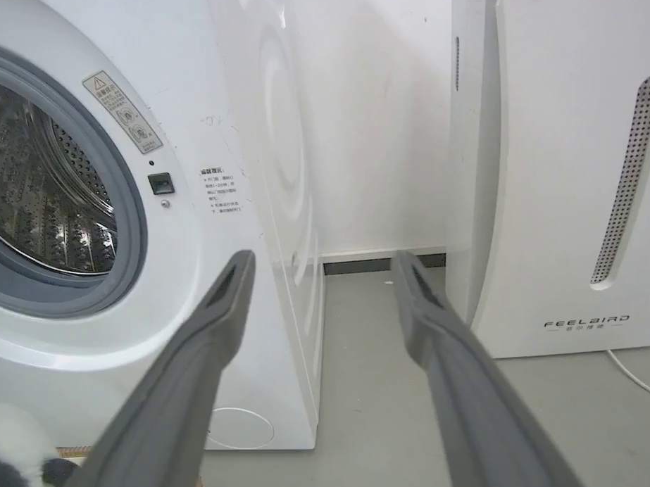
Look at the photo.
Input: depth check: the surface at [312, 464] beyond the surface at [463, 257]? (Y/N)
Output: N
Input: Estimate the distance from the camera to the surface at [431, 207]. A rough figure will do.
Output: About 0.89 m
Input: Report the depth value at the surface at [316, 392]. A rough figure will do.
Output: About 0.61 m
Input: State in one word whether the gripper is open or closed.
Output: Open
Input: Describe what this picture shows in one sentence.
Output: A gripper's two grey fingers reach over a grey floor between a white front-loading washing machine on the left and a white appliance marked FEELBIRD on the right.
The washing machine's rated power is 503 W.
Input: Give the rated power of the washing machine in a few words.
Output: 503 W
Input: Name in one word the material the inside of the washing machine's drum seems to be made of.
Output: Metal
